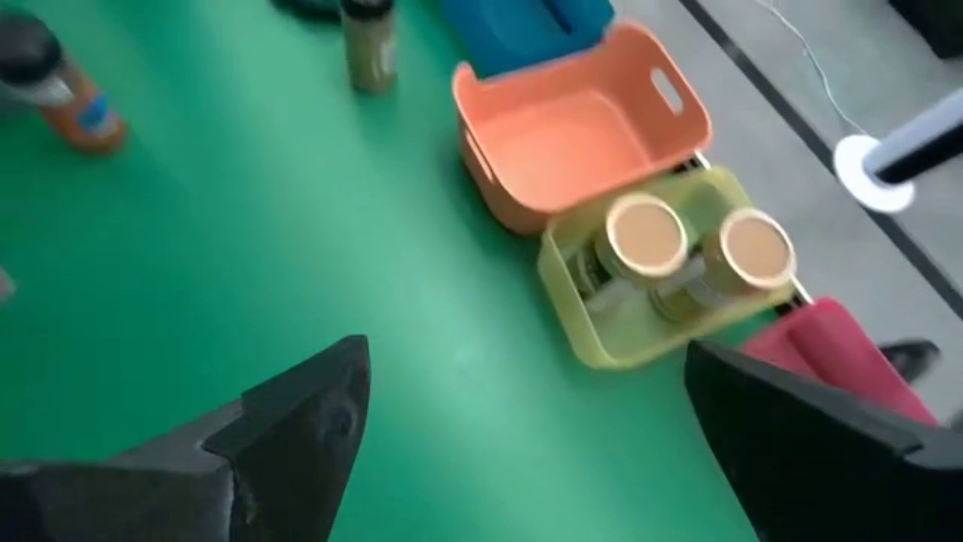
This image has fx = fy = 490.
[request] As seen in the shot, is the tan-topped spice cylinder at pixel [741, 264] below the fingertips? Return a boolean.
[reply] false
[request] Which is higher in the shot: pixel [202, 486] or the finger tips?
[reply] the finger tips
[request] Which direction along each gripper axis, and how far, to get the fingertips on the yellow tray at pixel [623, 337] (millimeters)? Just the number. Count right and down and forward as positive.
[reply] [105, 147, 281]
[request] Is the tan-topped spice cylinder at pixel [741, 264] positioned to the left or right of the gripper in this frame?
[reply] right
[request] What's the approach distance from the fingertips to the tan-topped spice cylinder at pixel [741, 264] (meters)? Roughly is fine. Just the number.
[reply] 0.23
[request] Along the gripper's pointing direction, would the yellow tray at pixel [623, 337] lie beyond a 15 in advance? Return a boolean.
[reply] false
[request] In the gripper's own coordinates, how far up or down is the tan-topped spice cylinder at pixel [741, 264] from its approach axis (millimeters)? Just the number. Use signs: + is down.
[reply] 60
